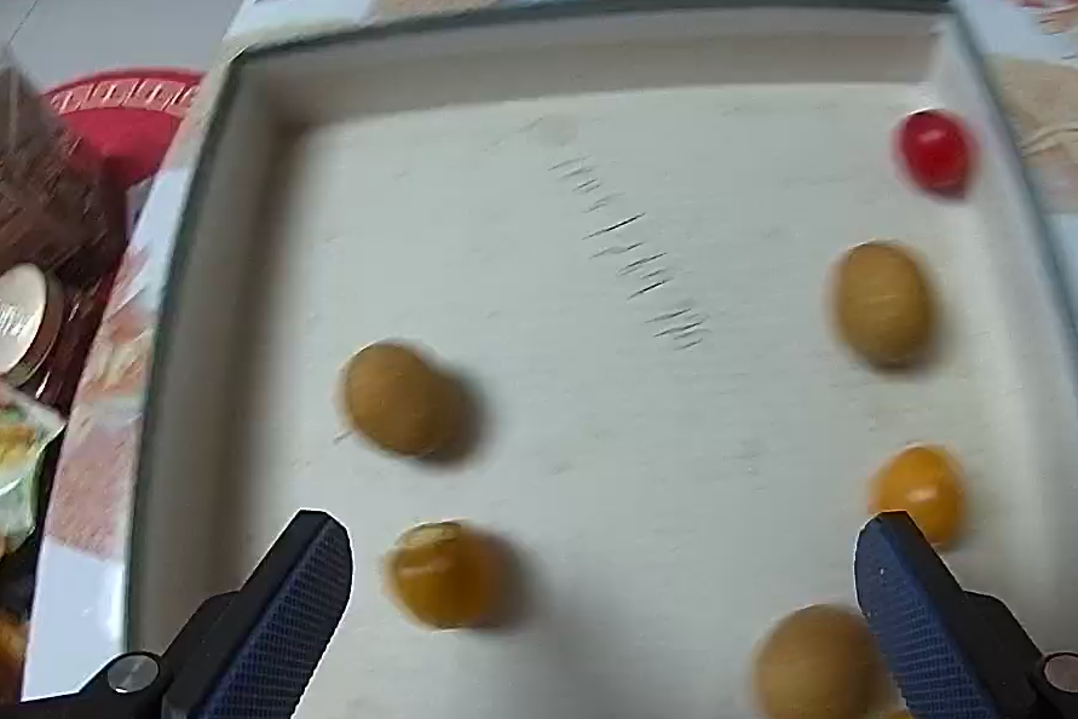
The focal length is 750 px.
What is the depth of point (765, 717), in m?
0.14
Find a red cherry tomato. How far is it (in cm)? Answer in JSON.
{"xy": [933, 149], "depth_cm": 17.9}
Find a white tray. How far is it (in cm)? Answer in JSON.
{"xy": [196, 266], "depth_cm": 16.9}
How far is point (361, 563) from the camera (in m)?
0.16
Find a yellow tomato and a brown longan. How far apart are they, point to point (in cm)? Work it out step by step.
Yellow tomato: at (441, 574), depth ≈ 14.1 cm
Brown longan: at (883, 305), depth ≈ 15.5 cm
Difference in the image plane ≈ 10.8 cm
Depth difference = 15.5 − 14.1 = 1.4 cm
Total distance = √(difference in the image plane² + depth difference²) = √(10.8² + 1.4²) = 10.9 cm
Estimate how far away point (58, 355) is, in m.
0.36
